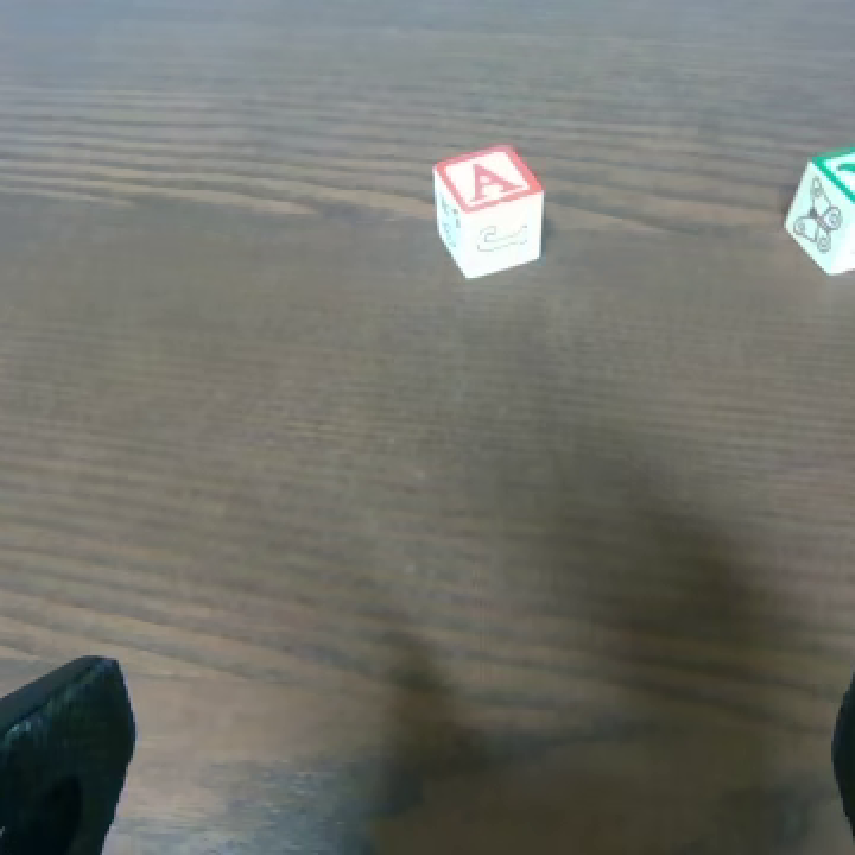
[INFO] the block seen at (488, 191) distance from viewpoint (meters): 0.26
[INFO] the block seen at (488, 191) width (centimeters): 4
